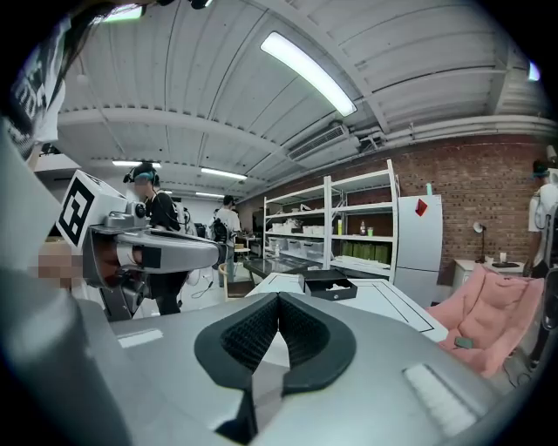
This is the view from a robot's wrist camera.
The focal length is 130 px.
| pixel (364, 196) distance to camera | 2.17 m |
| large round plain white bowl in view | no |
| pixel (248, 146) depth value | 2.65 m |
